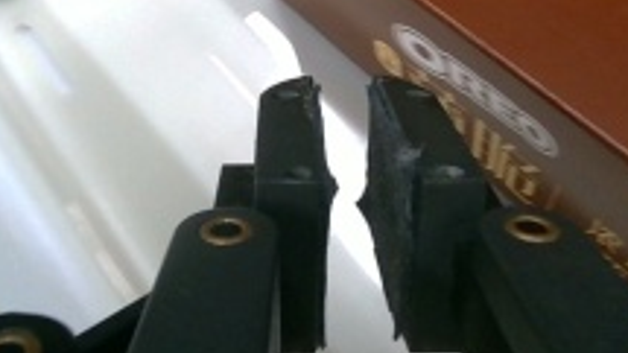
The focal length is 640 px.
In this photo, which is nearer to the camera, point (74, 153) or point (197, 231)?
point (197, 231)

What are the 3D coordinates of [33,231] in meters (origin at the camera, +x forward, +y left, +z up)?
(0.174, 0.077, -0.015)

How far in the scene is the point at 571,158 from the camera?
112 mm

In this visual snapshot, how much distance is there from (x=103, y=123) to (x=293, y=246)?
122 mm

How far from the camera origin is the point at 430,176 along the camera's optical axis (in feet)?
0.249

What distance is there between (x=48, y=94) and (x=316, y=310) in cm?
14.2

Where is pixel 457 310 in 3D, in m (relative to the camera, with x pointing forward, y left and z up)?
(0.081, -0.018, -0.016)

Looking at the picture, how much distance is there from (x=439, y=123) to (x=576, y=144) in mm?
33

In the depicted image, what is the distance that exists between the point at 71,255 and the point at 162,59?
0.203 ft

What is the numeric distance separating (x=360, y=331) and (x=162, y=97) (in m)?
0.087

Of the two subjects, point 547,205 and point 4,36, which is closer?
point 547,205

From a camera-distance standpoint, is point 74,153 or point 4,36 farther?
point 4,36

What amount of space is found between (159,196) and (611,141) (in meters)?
0.114

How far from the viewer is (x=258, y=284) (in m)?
0.064

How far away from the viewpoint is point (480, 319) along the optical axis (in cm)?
7.6

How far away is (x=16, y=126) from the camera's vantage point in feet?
0.611

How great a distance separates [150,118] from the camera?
0.181m

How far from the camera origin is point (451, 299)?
8.1cm

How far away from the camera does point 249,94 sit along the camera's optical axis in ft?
0.588

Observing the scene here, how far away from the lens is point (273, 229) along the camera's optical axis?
72 millimetres

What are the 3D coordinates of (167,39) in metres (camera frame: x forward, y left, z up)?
(0.192, 0.045, 0.042)

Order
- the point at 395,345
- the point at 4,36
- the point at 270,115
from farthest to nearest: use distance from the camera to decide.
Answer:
the point at 4,36, the point at 395,345, the point at 270,115

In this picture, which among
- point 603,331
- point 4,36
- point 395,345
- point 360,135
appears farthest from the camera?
point 4,36
